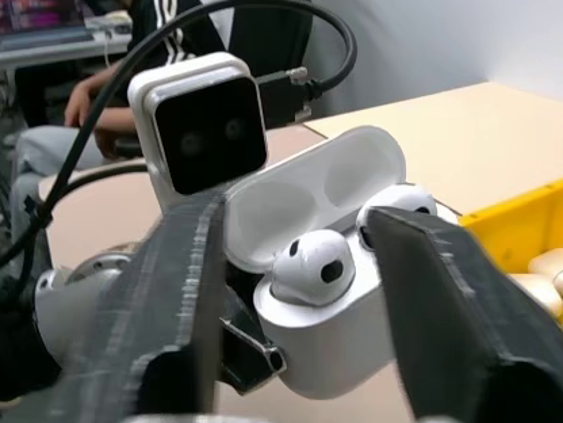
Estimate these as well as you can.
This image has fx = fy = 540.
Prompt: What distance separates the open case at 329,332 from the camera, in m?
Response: 0.16 meters

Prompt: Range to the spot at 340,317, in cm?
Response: 16 centimeters

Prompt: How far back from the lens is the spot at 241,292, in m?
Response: 0.19 meters

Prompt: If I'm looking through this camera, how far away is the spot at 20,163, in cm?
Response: 123 centimeters

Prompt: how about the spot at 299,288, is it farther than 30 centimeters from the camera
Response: no

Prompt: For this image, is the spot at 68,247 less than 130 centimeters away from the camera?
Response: yes

